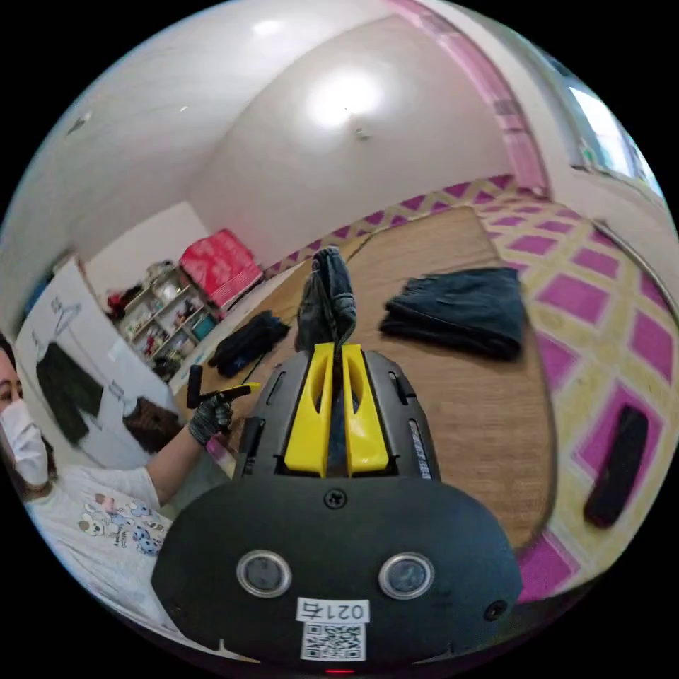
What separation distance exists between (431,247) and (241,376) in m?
1.092

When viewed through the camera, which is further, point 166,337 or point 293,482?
point 166,337

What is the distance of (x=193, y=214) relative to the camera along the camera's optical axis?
8.065ft

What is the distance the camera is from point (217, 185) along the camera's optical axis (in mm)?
2008

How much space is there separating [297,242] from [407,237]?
5.354 feet

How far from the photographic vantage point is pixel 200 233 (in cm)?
258.9

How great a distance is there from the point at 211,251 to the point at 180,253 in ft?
2.322

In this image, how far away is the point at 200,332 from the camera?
258.4 cm

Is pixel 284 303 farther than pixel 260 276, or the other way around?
pixel 260 276

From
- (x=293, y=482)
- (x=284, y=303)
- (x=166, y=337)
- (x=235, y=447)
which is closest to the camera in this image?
(x=293, y=482)

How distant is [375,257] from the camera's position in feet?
3.740

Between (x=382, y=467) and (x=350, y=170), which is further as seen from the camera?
(x=350, y=170)

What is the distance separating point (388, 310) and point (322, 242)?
1959 millimetres

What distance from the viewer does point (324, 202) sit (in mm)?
1826

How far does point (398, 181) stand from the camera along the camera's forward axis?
1394 mm

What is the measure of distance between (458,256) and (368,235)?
1.290 meters

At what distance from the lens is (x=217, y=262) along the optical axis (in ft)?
7.989

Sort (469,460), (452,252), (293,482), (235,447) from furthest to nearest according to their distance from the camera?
(452,252) → (235,447) → (469,460) → (293,482)

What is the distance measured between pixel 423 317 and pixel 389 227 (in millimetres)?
1672

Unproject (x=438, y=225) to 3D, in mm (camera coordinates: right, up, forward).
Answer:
(638, 798, 1109)

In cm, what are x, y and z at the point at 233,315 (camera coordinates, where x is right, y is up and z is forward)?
(-139.7, 37.1, 231.4)

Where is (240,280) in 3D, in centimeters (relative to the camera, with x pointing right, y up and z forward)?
(-152.5, 95.7, 266.1)

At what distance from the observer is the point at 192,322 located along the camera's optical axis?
253.2 centimetres
